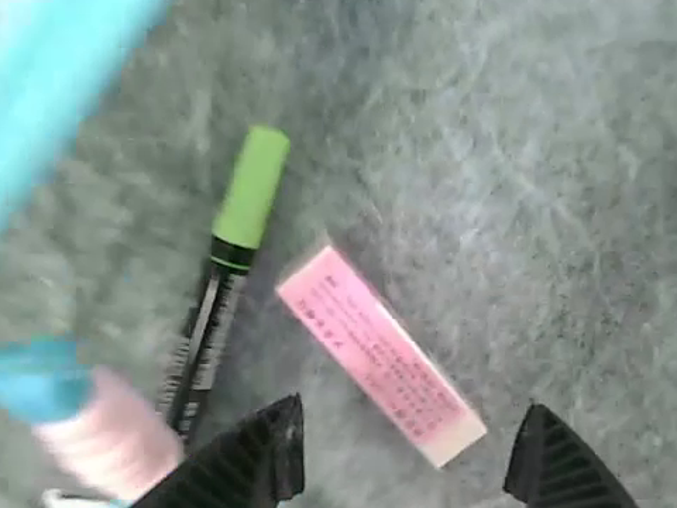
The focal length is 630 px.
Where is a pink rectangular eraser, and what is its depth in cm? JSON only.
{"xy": [326, 291], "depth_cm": 15.1}
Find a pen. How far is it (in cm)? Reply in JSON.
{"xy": [239, 226], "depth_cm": 15.2}
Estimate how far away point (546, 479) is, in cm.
10.8
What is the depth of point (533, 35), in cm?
15.8
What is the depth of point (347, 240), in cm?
16.2
